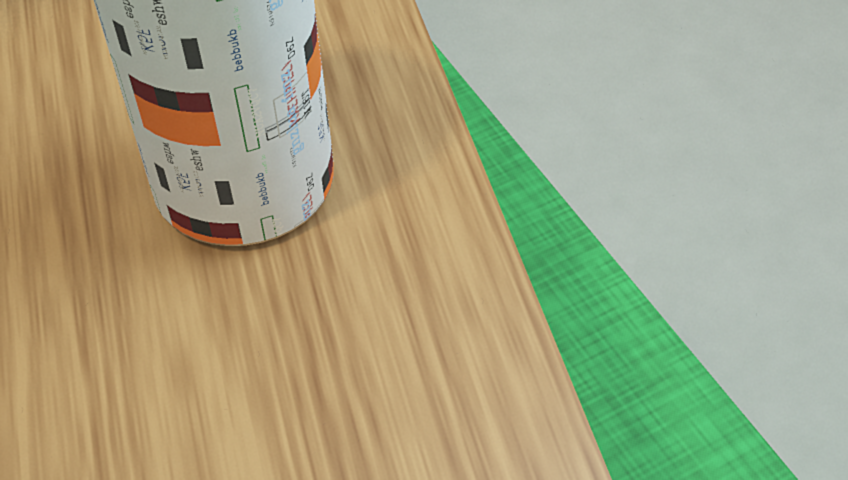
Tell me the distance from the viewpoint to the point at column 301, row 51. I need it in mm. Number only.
375

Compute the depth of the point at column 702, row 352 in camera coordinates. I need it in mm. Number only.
1496

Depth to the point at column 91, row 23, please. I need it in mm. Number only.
501

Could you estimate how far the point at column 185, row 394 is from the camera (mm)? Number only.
388

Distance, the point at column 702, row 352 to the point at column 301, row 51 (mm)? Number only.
1201

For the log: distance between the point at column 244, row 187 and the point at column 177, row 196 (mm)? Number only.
26

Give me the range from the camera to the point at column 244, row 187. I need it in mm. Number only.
398

